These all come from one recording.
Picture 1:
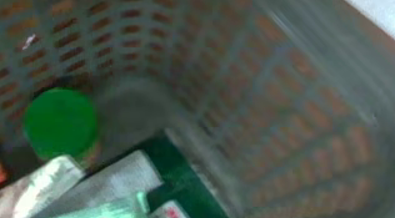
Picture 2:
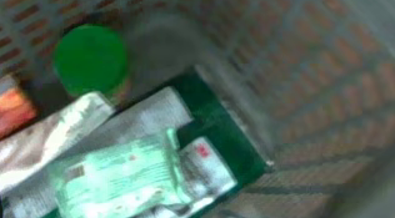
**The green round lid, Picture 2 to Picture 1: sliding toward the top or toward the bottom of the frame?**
toward the bottom

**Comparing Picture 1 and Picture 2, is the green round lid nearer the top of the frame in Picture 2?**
yes

